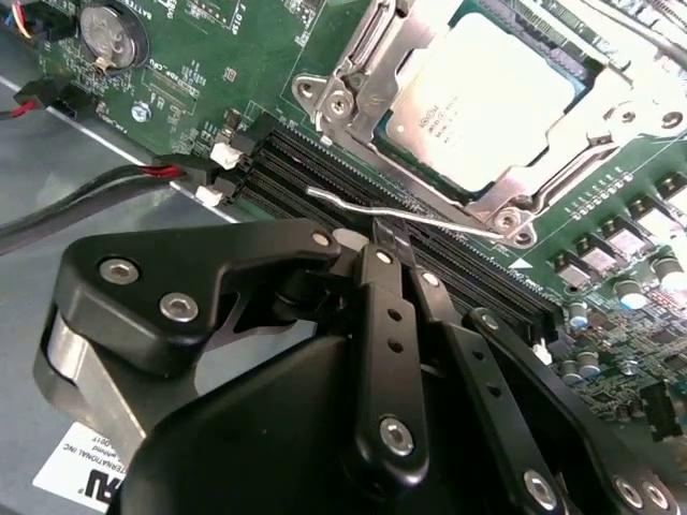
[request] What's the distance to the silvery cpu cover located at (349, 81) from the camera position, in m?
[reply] Around 0.131 metres.
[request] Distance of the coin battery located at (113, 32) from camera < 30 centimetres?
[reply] Yes.
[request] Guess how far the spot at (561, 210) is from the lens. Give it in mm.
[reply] Around 146 millimetres.
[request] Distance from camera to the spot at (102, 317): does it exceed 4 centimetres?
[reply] Yes.
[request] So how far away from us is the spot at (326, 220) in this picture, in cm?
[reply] Around 17.2 centimetres.
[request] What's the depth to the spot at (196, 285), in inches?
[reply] Around 3.1 inches.
